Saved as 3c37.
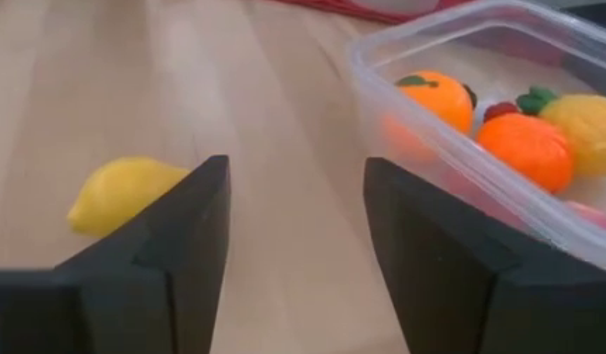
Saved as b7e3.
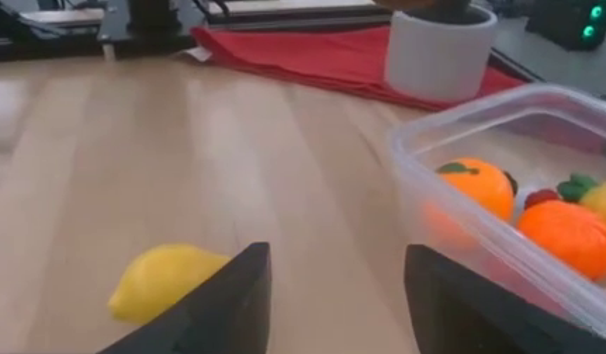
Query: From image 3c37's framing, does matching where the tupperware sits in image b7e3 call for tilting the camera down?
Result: No.
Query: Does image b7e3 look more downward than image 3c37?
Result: No.
